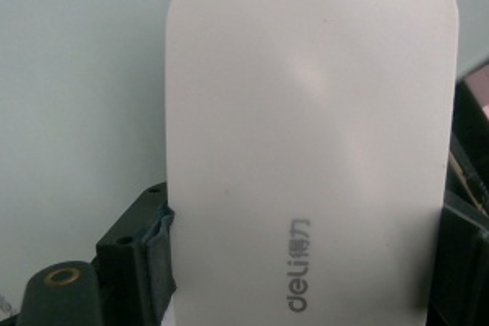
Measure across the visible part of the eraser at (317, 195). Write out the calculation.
Physical size ≈ 6.4 cm
Opposite edges: (168, 195), (442, 195)
Apparent size = 442 - 168 = 274 px
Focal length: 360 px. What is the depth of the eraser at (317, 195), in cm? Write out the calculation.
Depth = focal length × physical size / apparent size = 360 × 6.4 / 274 = 8.4 cm
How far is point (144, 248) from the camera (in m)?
0.07
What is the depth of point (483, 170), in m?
1.23
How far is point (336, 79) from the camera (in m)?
0.08
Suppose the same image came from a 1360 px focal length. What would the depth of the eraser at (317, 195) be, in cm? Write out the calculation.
Depth = focal length × physical size / apparent size = 1360 × 6.4 / 274 = 31.8 cm
